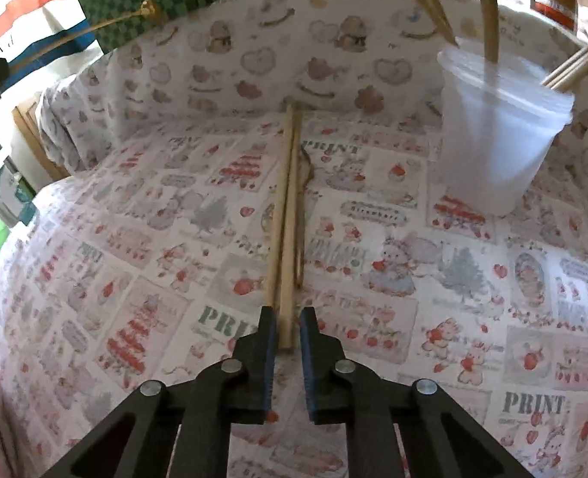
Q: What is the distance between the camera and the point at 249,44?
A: 8.3 inches
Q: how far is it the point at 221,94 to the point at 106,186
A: 7.1 inches
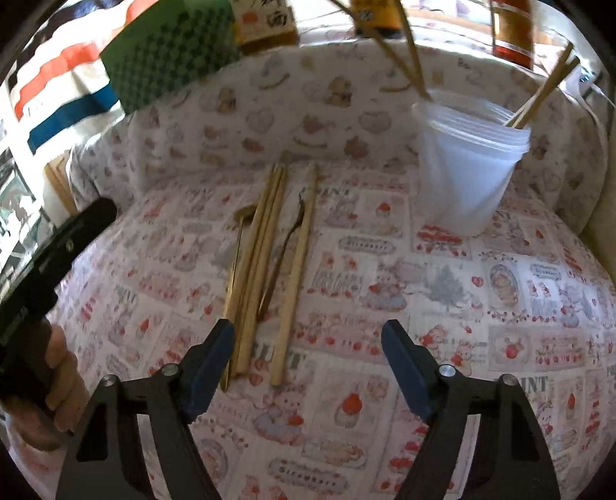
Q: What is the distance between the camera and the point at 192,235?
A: 9.0 inches
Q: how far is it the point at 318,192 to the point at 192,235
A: 5.5 inches
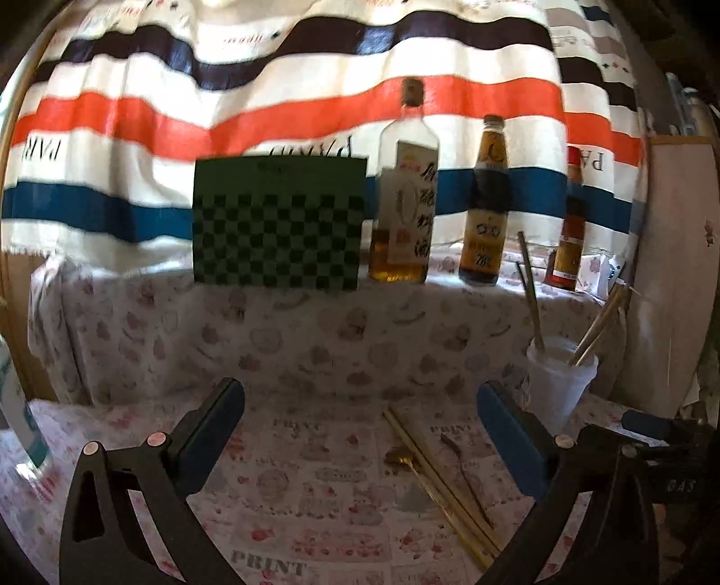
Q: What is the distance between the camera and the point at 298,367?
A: 12.3 inches
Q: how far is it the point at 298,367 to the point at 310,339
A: 1.6 inches
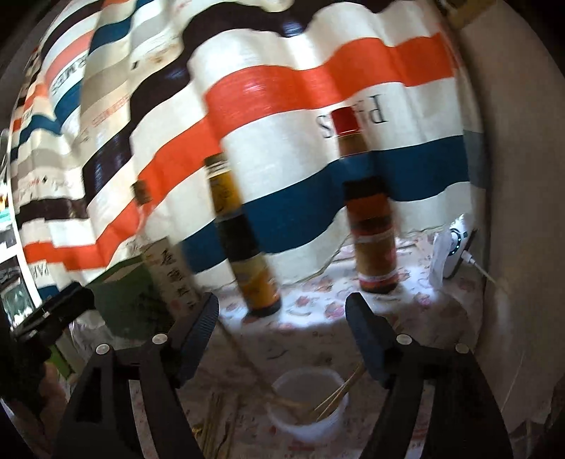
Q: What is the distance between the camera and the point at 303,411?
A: 8.2 inches
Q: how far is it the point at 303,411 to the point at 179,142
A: 16.0 inches
